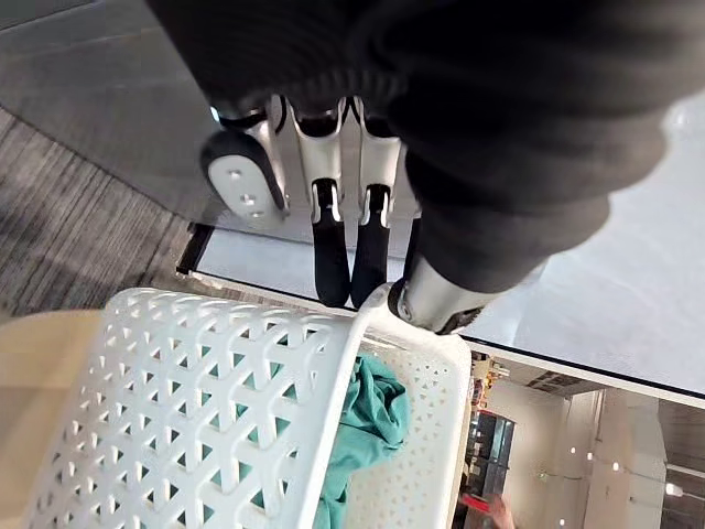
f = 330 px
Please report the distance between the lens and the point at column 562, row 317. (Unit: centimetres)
The point at column 562, row 317 sits about 52.8 cm away.
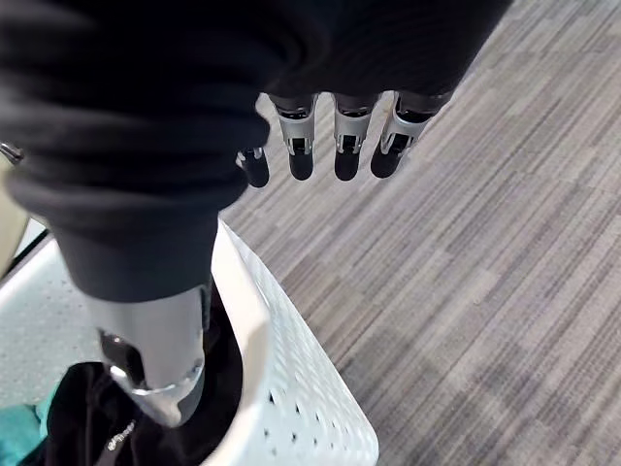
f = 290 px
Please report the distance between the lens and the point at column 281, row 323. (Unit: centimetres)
The point at column 281, row 323 sits about 17.9 cm away.
